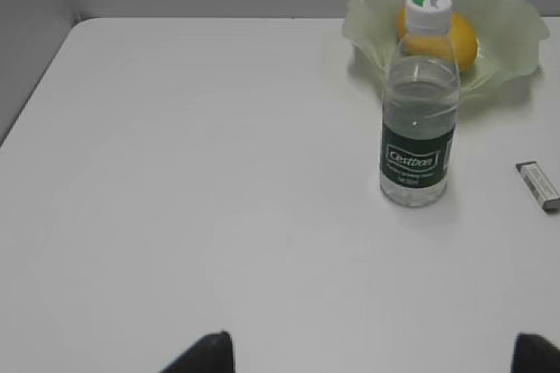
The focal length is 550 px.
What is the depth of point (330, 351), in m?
0.386
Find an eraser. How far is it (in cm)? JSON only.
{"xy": [540, 185], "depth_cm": 48.5}
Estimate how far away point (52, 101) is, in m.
0.567
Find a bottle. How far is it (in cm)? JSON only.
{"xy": [421, 92], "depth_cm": 39.8}
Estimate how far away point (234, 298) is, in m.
0.414
